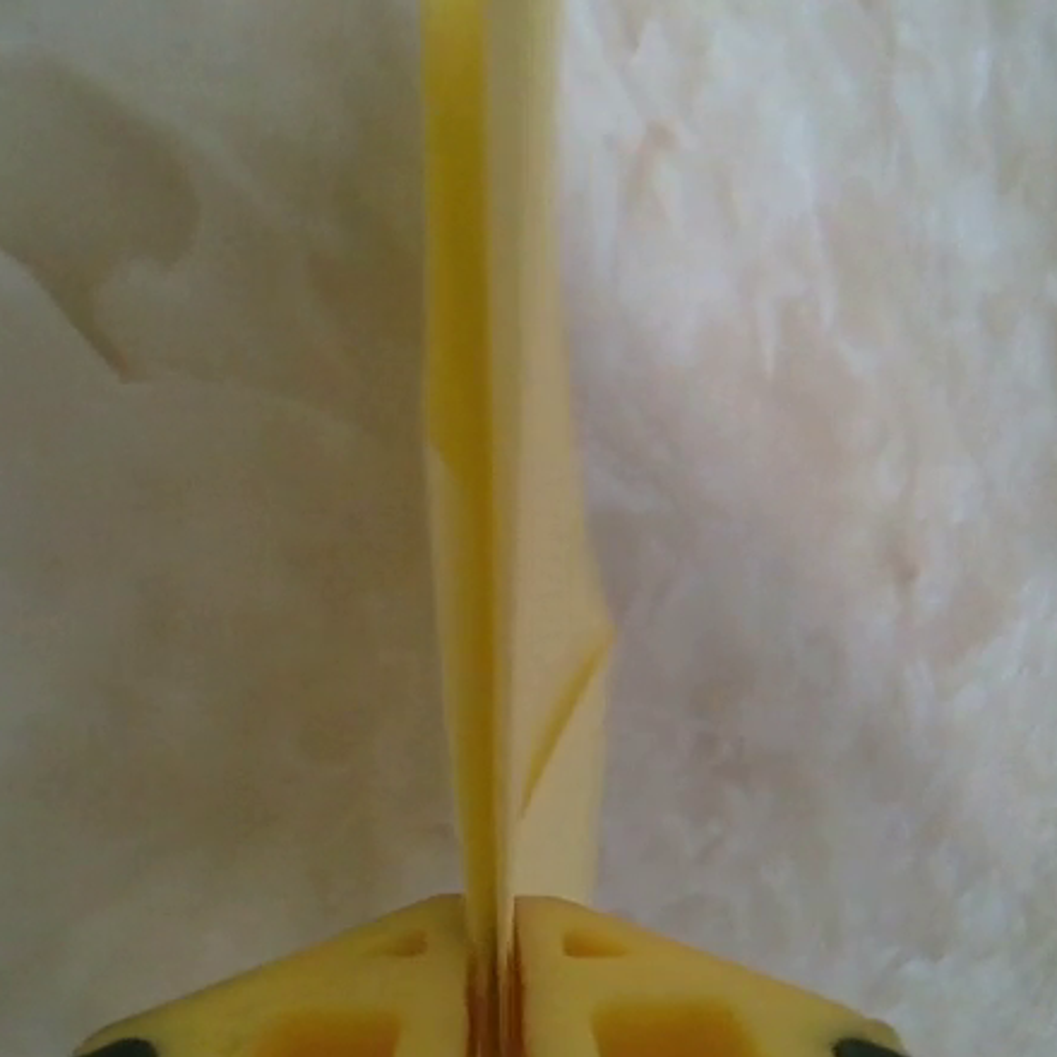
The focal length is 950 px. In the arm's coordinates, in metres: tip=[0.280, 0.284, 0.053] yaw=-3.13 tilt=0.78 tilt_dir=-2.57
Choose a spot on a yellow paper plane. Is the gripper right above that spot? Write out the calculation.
Yellow paper plane: at (505, 481)
Where the gripper would land: (275, 827)
Gap right in the picture ≈ 0.042 m
Gap up in the picture ≈ 0.049 m
Picture right, in the arm's axes = (cos(yaw), sin(yaw)) = (cos(-3.13), sin(-3.13)) = (-1.000, -0.012)
Picture up, in the arm's axes = (-sin(yaw), cos(yaw)) = (0.012, -1.000)
Move = gap right * picture right + gap up * picture up = 0.042 * (-1.000, -0.012) + 0.049 * (0.012, -1.000) = (-0.041, -0.050) m
Goal = tip + move = (0.280, 0.284) + (-0.041, -0.050) = (0.239, 0.234) m
Distance to move = sqrt((-0.041)^2 + (-0.050)^2) = 0.065 m
Lined up (within 0.02 m)? 0.065 >= 0.02, so no
